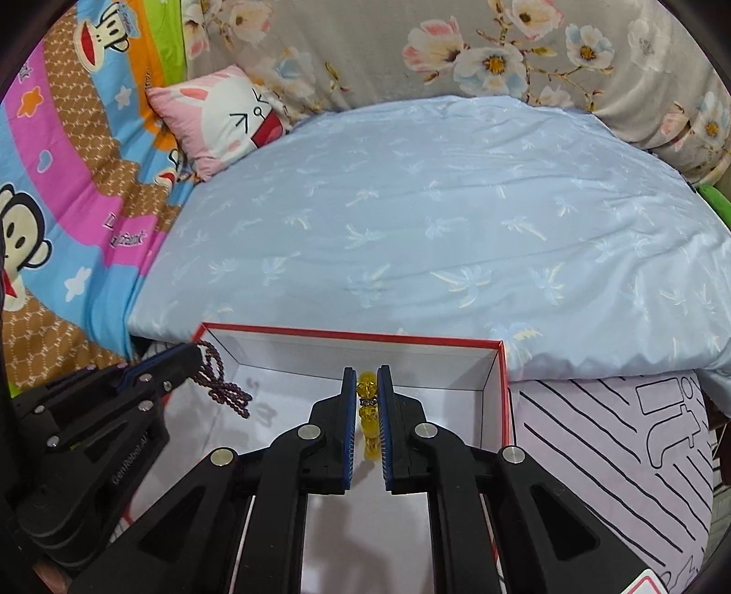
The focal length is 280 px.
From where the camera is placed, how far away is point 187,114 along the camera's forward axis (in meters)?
0.493

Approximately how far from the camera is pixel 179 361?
13.2cm

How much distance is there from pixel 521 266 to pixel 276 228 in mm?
284

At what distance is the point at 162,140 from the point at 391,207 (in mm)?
693

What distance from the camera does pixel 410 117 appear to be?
0.622m

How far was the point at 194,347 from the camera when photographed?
0.488 ft

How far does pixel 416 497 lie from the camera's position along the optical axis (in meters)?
0.155

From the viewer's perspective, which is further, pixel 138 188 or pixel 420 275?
pixel 138 188

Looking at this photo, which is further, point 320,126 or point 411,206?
point 320,126

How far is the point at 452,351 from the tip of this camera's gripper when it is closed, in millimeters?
63

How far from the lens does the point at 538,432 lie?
0.534ft

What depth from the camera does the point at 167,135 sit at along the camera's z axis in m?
0.533

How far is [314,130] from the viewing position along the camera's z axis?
2.155 ft

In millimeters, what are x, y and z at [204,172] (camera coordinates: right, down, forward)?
(-424, -353, 591)

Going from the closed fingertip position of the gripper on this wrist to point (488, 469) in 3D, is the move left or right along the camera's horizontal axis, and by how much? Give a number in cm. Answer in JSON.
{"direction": "right", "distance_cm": 3.1}

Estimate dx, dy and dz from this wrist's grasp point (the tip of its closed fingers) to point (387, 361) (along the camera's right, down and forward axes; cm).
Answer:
(1.3, 0.0, 6.0)

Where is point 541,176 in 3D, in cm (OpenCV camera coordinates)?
(26.4, -19.8, 33.5)

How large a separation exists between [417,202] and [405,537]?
0.334 m

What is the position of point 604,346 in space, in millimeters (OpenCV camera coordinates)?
(186, 30, 162)

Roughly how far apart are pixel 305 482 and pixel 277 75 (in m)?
1.012

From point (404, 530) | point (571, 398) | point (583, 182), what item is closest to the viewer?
point (404, 530)

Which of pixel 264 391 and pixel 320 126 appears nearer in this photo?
pixel 264 391

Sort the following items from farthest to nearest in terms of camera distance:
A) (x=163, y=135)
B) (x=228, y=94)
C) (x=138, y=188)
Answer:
1. (x=228, y=94)
2. (x=163, y=135)
3. (x=138, y=188)

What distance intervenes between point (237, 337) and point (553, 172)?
0.493 m

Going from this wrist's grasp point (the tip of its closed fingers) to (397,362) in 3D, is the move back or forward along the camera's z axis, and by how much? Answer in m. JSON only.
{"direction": "forward", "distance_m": 0.058}

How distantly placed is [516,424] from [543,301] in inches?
3.83

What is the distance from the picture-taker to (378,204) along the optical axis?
0.332 meters
